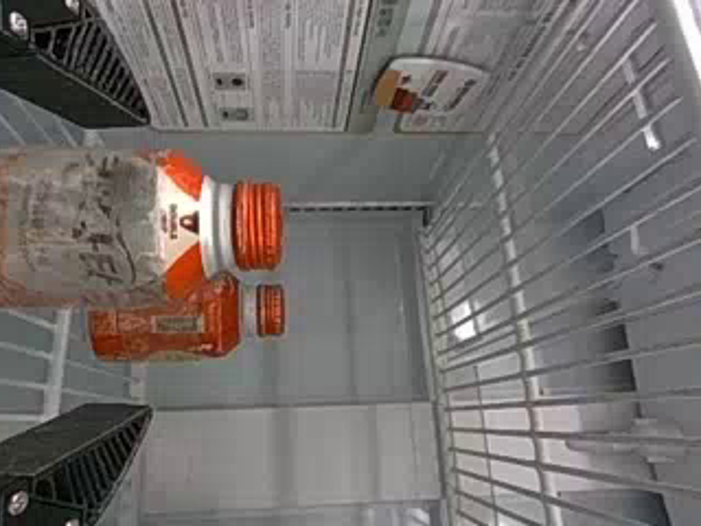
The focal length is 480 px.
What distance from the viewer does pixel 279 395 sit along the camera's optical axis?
45.1 centimetres

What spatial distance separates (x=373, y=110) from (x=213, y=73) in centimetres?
11.1

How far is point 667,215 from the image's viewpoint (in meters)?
0.437

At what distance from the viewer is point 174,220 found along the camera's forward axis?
0.578 feet

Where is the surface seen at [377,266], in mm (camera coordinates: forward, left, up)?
(504, -28, -3)

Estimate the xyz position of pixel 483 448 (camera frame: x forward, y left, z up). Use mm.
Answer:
(388, -106, -149)

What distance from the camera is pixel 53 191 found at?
16.5cm

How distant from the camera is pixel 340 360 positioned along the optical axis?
47.1cm

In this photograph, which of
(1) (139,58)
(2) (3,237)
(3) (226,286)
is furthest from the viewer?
(3) (226,286)

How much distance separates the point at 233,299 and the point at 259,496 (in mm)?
198

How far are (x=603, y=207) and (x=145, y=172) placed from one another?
1.592ft

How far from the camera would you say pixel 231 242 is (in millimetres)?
194

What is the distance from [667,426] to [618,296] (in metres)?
0.129

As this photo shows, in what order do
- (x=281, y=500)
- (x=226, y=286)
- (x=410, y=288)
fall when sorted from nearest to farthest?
1. (x=226, y=286)
2. (x=281, y=500)
3. (x=410, y=288)

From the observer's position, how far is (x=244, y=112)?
1.071 ft

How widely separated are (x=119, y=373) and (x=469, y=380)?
305 mm

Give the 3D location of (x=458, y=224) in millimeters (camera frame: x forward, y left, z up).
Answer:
(416, -92, 33)

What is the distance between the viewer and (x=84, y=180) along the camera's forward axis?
168 millimetres

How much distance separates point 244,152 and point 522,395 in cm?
34.3

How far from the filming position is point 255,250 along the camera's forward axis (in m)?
0.196

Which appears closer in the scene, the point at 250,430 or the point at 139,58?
the point at 139,58

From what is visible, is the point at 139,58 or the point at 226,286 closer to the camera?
the point at 139,58
